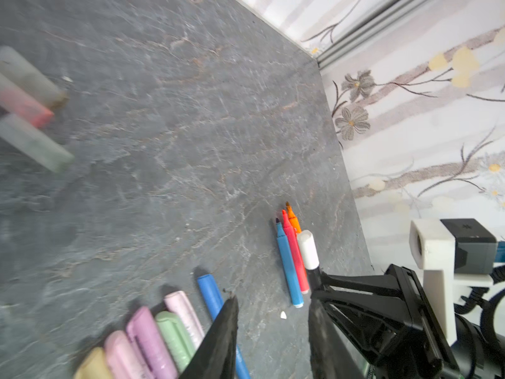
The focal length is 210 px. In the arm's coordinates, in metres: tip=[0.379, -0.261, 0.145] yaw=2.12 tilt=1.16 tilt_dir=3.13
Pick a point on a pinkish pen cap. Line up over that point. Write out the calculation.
Pinkish pen cap: pixel (144, 334)
Spot straight below the gripper: (148, 299)
Offset right in the image ≈ -0.003 m
Offset up in the image ≈ -0.022 m
Image right, in the arm's axes = (cos(yaw), sin(yaw)) = (cos(2.12), sin(2.12)) = (-0.522, 0.853)
Image up, in the arm's axes = (-sin(yaw), cos(yaw)) = (-0.853, -0.522)
Move = offset right · image right + offset up · image up = -0.003 · (-0.522, 0.853) + (-0.022) · (-0.853, -0.522) = (0.020, 0.009) m
New position = tip + move = (0.379, -0.261) + (0.020, 0.009) = (0.399, -0.252) m
Distance to move = √(0.020² + 0.009²) = 0.022 m
Lined up to begin with (within 0.02 m)? 0.022 ≥ 0.02, so no
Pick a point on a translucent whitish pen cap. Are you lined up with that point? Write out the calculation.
Translucent whitish pen cap: pixel (312, 259)
Spot straight below the gripper: (148, 299)
Offset right in the image ≈ 0.100 m
Offset up in the image ≈ 0.030 m
Image right, in the arm's axes = (cos(yaw), sin(yaw)) = (cos(2.12), sin(2.12)) = (-0.522, 0.853)
Image up, in the arm's axes = (-sin(yaw), cos(yaw)) = (-0.853, -0.522)
Move = offset right · image right + offset up · image up = 0.100 · (-0.522, 0.853) + 0.030 · (-0.853, -0.522) = (-0.078, 0.070) m
New position = tip + move = (0.379, -0.261) + (-0.078, 0.070) = (0.301, -0.191) m
Distance to move = √((-0.078)² + 0.070²) = 0.105 m
Lined up (within 0.02 m)? 0.105 ≥ 0.02, so no
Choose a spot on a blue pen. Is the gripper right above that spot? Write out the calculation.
Blue pen: pixel (282, 240)
Spot straight below the gripper: (148, 299)
Offset right in the image ≈ 0.160 m
Offset up in the image ≈ 0.065 m
Image right, in the arm's axes = (cos(yaw), sin(yaw)) = (cos(2.12), sin(2.12)) = (-0.522, 0.853)
Image up, in the arm's axes = (-sin(yaw), cos(yaw)) = (-0.853, -0.522)
Move = offset right · image right + offset up · image up = 0.160 · (-0.522, 0.853) + 0.065 · (-0.853, -0.522) = (-0.139, 0.103) m
New position = tip + move = (0.379, -0.261) + (-0.139, 0.103) = (0.240, -0.158) m
Distance to move = √((-0.139)² + 0.103²) = 0.173 m
Lined up (within 0.02 m)? 0.173 ≥ 0.02, so no
